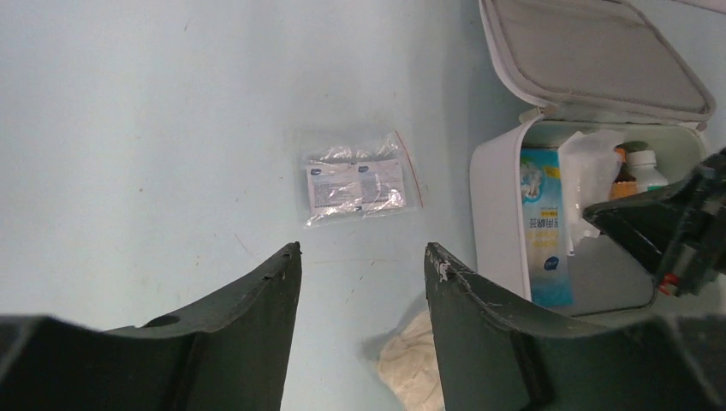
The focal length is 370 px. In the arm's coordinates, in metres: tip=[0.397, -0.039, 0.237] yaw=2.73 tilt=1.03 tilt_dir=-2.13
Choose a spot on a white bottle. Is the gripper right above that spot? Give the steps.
White bottle: pixel (644, 158)
Where the gripper would land: (311, 256)
Gap right in the image: about 0.389 m
Gap up in the image: about 0.114 m
Image right, in the arm's axes = (cos(yaw), sin(yaw)) = (cos(2.73), sin(2.73)) = (-0.916, 0.400)
Image up, in the arm's axes = (-sin(yaw), cos(yaw)) = (-0.400, -0.916)
Move = gap right * image right + gap up * image up = 0.389 * (-0.916, 0.400) + 0.114 * (-0.400, -0.916) = (-0.402, 0.051) m
Goal = tip + move = (0.397, -0.039) + (-0.402, 0.051) = (-0.005, 0.012) m
Distance to move = sqrt((-0.402)^2 + 0.051^2) = 0.405 m
Lined up (within 0.02 m)? 0.405 >= 0.02, so no
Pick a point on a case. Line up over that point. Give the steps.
Case: pixel (586, 60)
Where the gripper would land: (311, 256)
Gap right in the image: about 0.277 m
Gap up in the image: about 0.204 m
Image right, in the arm's axes = (cos(yaw), sin(yaw)) = (cos(2.73), sin(2.73)) = (-0.916, 0.400)
Image up, in the arm's axes = (-sin(yaw), cos(yaw)) = (-0.400, -0.916)
Move = gap right * image right + gap up * image up = 0.277 * (-0.916, 0.400) + 0.204 * (-0.400, -0.916) = (-0.335, -0.076) m
Goal = tip + move = (0.397, -0.039) + (-0.335, -0.076) = (0.062, -0.115) m
Distance to move = sqrt((-0.335)^2 + (-0.076)^2) = 0.344 m
Lined up before the move (within 0.02 m)? 0.344 >= 0.02, so no
